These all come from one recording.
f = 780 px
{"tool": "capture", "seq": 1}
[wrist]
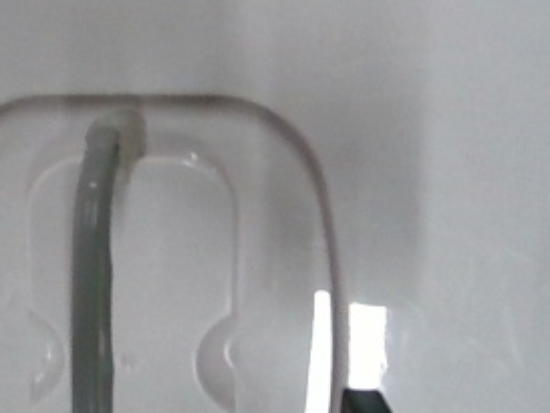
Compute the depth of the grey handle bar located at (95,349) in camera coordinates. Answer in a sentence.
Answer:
Along the camera's viewing axis, the grey handle bar located at (95,349) is 7.2 inches out.
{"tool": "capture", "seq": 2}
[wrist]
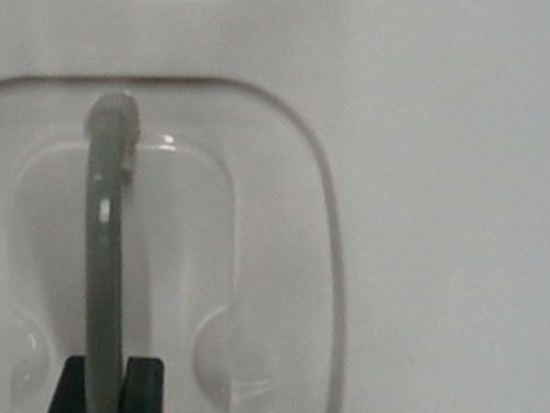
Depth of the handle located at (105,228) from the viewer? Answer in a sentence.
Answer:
Along the camera's viewing axis, the handle located at (105,228) is 5.8 inches out.
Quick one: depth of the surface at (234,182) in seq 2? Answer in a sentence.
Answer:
The distance from the camera to the surface at (234,182) in seq 2 is 6.4 inches.
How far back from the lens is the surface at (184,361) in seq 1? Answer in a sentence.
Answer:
The scene depth at the surface at (184,361) in seq 1 is 7.3 inches.
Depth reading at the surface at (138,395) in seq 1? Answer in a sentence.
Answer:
The camera sees the surface at (138,395) in seq 1 at a depth of 7.4 inches.
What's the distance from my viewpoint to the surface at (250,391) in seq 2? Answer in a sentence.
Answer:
In camera coordinates, the surface at (250,391) in seq 2 has a depth of 6.8 inches.
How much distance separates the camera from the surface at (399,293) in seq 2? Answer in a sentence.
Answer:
The range from the camera to the surface at (399,293) in seq 2 is 6.7 inches.
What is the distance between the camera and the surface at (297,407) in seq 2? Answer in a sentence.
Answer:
Relative to the camera, the surface at (297,407) in seq 2 sits at a depth of 6.9 inches.
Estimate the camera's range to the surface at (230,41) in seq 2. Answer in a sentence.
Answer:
The distance from the camera to the surface at (230,41) in seq 2 comes out to 6.1 inches.
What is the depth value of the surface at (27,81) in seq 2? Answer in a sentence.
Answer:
Measured from the camera, the surface at (27,81) in seq 2 is 6.1 inches away.
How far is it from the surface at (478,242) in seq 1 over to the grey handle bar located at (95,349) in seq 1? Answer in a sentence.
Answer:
The distance of the surface at (478,242) in seq 1 from the grey handle bar located at (95,349) in seq 1 is about 3.6 inches.
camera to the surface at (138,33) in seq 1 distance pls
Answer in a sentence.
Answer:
The surface at (138,33) in seq 1 sits 6.6 inches from the camera.
